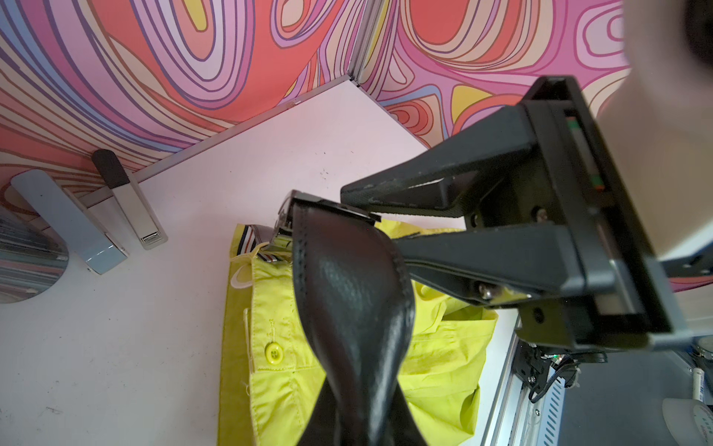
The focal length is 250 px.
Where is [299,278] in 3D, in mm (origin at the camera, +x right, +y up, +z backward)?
(-18, -17, -78)

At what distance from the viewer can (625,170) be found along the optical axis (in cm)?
8.5

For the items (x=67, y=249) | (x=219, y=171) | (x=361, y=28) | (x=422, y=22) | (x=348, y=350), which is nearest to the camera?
(x=348, y=350)

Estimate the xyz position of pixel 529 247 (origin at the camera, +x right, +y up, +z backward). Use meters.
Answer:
(0.057, -0.009, -0.083)

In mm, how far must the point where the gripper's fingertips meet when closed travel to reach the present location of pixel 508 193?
94

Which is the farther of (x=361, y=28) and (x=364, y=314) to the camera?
(x=361, y=28)

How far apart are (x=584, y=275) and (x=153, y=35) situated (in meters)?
0.532

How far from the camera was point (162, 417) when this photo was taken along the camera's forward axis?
31.2cm

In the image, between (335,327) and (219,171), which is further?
(219,171)

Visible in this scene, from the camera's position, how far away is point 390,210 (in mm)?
123

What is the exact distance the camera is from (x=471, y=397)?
38.3 cm

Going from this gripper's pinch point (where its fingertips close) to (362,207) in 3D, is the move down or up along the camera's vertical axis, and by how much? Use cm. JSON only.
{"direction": "up", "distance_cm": 5.5}

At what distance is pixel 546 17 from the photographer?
1.594 ft

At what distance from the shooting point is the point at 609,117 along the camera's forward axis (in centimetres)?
8.8

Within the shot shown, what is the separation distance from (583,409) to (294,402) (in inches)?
23.92

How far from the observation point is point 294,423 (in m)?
0.218

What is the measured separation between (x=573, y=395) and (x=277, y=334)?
62.3 centimetres

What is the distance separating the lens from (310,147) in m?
0.599

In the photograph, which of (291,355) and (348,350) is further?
(291,355)

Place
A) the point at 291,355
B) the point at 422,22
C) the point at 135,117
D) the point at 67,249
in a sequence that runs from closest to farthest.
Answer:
the point at 291,355 → the point at 67,249 → the point at 135,117 → the point at 422,22

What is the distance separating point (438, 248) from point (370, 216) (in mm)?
30

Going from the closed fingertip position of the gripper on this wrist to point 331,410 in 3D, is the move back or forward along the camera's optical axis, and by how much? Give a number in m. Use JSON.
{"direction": "back", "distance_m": 0.031}

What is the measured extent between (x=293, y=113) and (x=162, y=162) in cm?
30.2

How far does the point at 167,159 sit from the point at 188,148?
41mm

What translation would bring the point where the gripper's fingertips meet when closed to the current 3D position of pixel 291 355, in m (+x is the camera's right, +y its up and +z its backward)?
(-0.062, -0.067, -0.136)

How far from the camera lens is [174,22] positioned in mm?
369

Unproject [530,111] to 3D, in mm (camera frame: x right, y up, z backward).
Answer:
(68, 40, -98)
